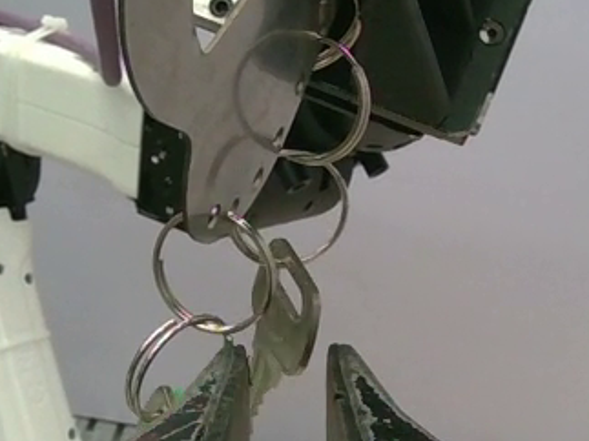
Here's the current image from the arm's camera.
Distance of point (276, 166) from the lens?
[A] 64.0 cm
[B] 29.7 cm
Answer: B
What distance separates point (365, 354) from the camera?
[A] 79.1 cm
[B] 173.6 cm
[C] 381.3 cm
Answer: A
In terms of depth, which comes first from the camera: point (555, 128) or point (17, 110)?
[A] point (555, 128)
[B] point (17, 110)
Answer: B
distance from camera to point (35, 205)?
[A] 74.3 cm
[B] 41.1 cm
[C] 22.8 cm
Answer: A
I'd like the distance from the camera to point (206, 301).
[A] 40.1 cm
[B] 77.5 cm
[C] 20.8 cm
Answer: B
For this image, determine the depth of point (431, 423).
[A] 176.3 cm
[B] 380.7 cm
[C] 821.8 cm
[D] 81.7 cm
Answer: D
